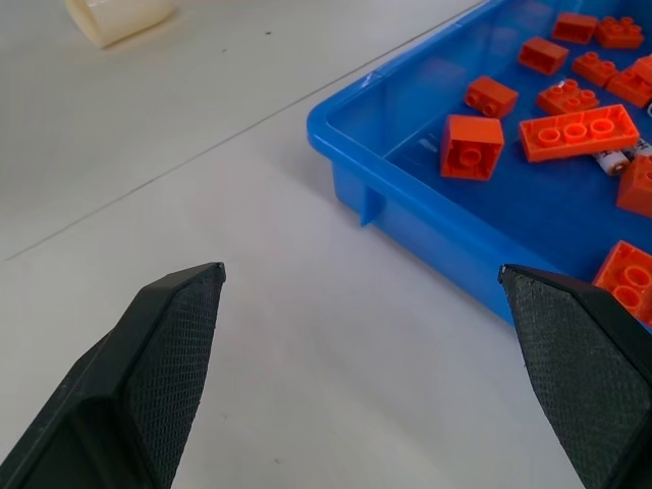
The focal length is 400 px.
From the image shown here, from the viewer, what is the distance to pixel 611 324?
66 mm

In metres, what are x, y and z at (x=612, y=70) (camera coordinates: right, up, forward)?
(0.212, 0.132, 0.290)

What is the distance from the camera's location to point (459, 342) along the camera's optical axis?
186 millimetres

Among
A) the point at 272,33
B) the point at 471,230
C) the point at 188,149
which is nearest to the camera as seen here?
the point at 471,230

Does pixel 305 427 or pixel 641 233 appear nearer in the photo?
pixel 305 427

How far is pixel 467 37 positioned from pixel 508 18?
0.178ft

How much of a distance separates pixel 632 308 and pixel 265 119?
0.777 feet

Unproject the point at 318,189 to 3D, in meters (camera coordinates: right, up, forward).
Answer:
(-0.004, 0.036, 0.243)

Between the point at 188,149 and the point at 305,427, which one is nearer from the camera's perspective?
the point at 305,427

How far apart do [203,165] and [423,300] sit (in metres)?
0.159

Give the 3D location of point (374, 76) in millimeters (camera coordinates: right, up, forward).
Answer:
(27, 92, 214)

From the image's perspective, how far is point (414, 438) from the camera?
0.159 meters

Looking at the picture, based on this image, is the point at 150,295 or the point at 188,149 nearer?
the point at 150,295

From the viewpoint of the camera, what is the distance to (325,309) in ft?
0.640

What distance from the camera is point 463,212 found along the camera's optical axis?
6.35 inches

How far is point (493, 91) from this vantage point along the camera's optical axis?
0.268 m

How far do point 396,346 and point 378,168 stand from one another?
0.267ft

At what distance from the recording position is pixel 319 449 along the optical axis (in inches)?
6.13

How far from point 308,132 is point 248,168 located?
74 mm

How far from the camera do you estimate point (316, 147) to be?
0.634ft

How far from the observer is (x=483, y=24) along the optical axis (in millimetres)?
255

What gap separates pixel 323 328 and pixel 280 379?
1.23 inches

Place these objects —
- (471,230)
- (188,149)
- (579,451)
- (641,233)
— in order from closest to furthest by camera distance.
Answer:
(579,451)
(471,230)
(641,233)
(188,149)
